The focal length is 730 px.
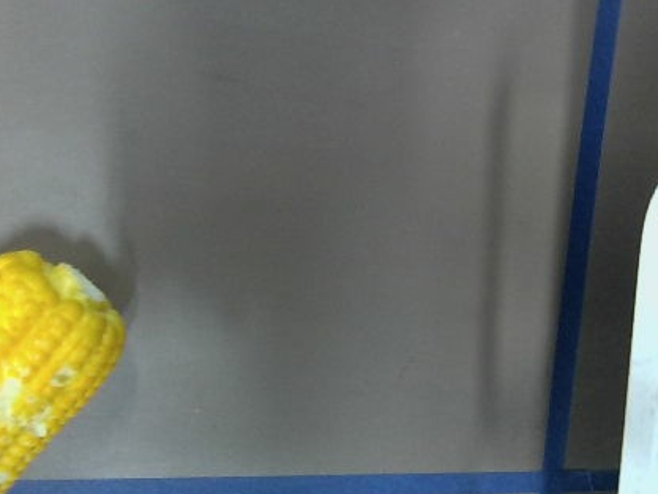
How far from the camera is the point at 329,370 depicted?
0.284m

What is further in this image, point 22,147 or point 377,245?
point 377,245

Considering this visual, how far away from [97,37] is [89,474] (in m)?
0.156

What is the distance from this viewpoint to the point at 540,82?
284 millimetres

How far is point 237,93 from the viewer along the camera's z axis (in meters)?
0.264

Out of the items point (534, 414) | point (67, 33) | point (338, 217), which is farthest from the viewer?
point (534, 414)

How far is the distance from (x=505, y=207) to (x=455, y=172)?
26 millimetres

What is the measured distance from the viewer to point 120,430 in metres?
0.273

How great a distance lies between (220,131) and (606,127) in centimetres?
15.3

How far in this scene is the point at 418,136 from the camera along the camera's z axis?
0.911ft

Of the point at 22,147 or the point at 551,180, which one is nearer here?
the point at 22,147

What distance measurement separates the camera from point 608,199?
0.968 feet

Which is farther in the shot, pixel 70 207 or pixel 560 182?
pixel 560 182

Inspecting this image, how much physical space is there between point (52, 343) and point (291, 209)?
9.5 centimetres

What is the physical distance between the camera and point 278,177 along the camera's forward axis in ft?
0.888

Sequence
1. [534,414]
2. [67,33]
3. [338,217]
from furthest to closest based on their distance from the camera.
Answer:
[534,414], [338,217], [67,33]

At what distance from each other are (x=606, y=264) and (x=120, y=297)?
7.60 inches

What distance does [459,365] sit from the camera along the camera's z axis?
11.55 inches

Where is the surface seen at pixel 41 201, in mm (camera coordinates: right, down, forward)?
(-98, -16, 258)

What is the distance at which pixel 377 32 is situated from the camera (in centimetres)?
27.0

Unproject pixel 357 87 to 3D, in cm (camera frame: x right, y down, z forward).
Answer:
(1.1, -5.8, 27.1)

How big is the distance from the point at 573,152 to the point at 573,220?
2.7cm

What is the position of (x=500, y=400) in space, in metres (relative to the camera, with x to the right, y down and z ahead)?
(0.072, 0.064, 0.299)
